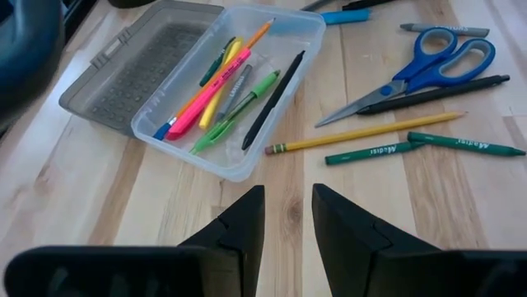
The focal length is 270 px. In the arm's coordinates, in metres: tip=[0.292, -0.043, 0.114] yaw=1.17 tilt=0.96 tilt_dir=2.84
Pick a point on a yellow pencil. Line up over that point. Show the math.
Yellow pencil: pixel (282, 148)
Going straight down, the gripper lands at: (302, 263)
Error right in the image ≈ -0.011 m
Error up in the image ≈ 0.105 m
Image right, in the arm's axes = (cos(yaw), sin(yaw)) = (cos(1.17), sin(1.17)) = (0.390, 0.921)
Image up, in the arm's axes = (-sin(yaw), cos(yaw)) = (-0.921, 0.390)
Move = error right × image right + error up × image up = -0.011 × (0.390, 0.921) + 0.105 × (-0.921, 0.390) = (-0.101, 0.031) m
New position = tip + move = (0.292, -0.043) + (-0.101, 0.031) = (0.191, -0.012) m
Distance to move = √((-0.101)² + 0.031²) = 0.106 m
Already lined up (within 0.02 m)? 0.106 ≥ 0.02, so no
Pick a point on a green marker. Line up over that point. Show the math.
Green marker: pixel (405, 147)
Going straight down, the gripper lands at: (302, 263)
Error right in the image ≈ 0.099 m
Error up in the image ≈ 0.092 m
Image right, in the arm's axes = (cos(yaw), sin(yaw)) = (cos(1.17), sin(1.17)) = (0.390, 0.921)
Image up, in the arm's axes = (-sin(yaw), cos(yaw)) = (-0.921, 0.390)
Move = error right × image right + error up × image up = 0.099 × (0.390, 0.921) + 0.092 × (-0.921, 0.390) = (-0.046, 0.127) m
New position = tip + move = (0.292, -0.043) + (-0.046, 0.127) = (0.246, 0.084) m
Distance to move = √((-0.046)² + 0.127²) = 0.135 m
Already lined up (within 0.02 m)? 0.135 ≥ 0.02, so no
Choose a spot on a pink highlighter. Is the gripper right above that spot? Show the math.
Pink highlighter: pixel (179, 128)
Going straight down, the gripper lands at: (302, 263)
Error right in the image ≈ -0.120 m
Error up in the image ≈ 0.136 m
Image right, in the arm's axes = (cos(yaw), sin(yaw)) = (cos(1.17), sin(1.17)) = (0.390, 0.921)
Image up, in the arm's axes = (-sin(yaw), cos(yaw)) = (-0.921, 0.390)
Move = error right × image right + error up × image up = -0.120 × (0.390, 0.921) + 0.136 × (-0.921, 0.390) = (-0.172, -0.057) m
New position = tip + move = (0.292, -0.043) + (-0.172, -0.057) = (0.120, -0.100) m
Distance to move = √((-0.172)² + (-0.057)²) = 0.181 m
Lined up (within 0.02 m)? 0.181 ≥ 0.02, so no
